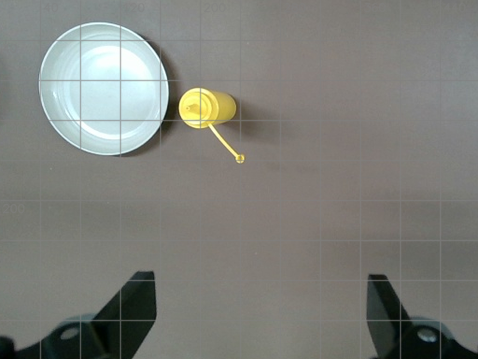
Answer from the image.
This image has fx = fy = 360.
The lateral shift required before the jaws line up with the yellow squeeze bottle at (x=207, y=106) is 8.1 cm left.
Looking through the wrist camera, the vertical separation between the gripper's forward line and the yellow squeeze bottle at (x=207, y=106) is 8.0 cm up.
